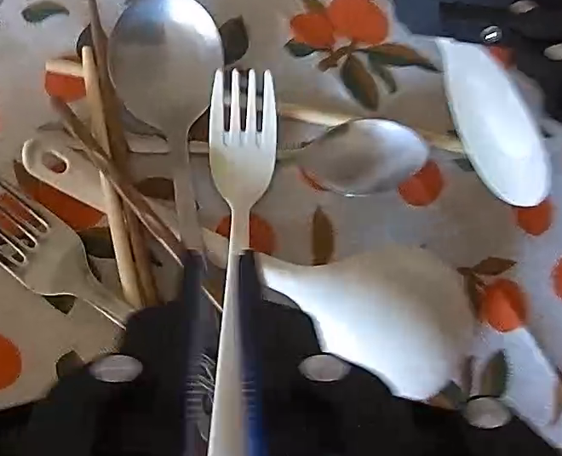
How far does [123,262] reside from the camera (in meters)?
0.173

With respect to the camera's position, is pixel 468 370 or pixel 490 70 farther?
pixel 468 370

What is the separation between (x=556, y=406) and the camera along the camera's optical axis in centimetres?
18.7

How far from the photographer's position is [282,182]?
0.192 m

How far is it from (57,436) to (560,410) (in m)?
0.195

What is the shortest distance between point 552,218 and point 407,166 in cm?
7.5

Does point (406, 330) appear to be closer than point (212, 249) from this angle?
Yes

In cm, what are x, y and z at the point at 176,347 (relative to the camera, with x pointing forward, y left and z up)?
(9.5, 1.9, -2.3)

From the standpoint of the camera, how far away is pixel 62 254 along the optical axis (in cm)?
17.6

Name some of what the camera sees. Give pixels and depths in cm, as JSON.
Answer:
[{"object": "white ladle-like spoon", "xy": [384, 316], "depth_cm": 15.8}, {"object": "metal fork", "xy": [18, 230], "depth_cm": 17.5}, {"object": "white plastic fork", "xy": [241, 154], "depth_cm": 17.7}, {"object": "large metal spoon", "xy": [167, 52], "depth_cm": 18.4}, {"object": "small metal spoon", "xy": [363, 154], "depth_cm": 18.5}]

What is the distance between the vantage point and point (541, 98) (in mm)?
123

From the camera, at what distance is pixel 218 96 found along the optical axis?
0.580 feet

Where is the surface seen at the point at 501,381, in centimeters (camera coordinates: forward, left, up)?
(18.6, -8.6, -6.2)

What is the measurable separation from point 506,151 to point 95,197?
146mm

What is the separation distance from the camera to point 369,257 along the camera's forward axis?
0.165 meters

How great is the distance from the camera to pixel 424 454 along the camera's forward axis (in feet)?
0.259

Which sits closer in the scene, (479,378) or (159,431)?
(159,431)
